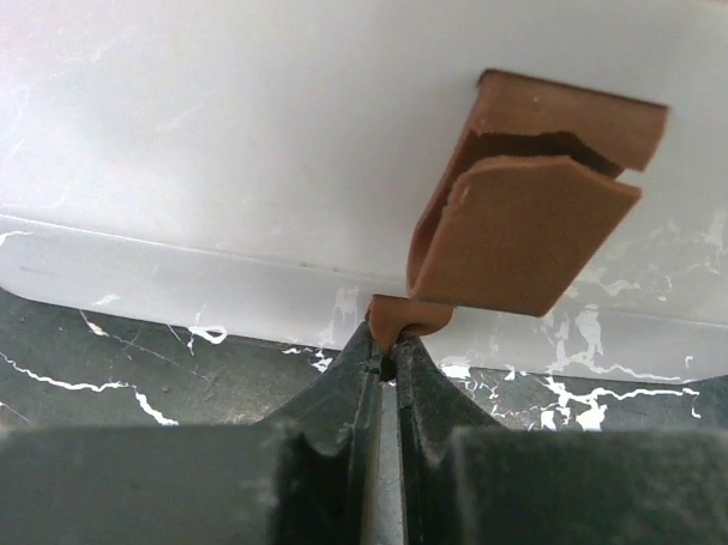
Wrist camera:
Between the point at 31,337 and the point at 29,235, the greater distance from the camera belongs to the point at 31,337.
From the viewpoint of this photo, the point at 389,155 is 0.07 meters away.
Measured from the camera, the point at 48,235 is 0.11 meters away.
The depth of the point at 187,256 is 0.11 meters.
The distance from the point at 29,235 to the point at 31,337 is 0.07 meters.
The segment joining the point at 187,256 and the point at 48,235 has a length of 0.03 meters.
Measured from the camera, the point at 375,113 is 0.06 meters away.
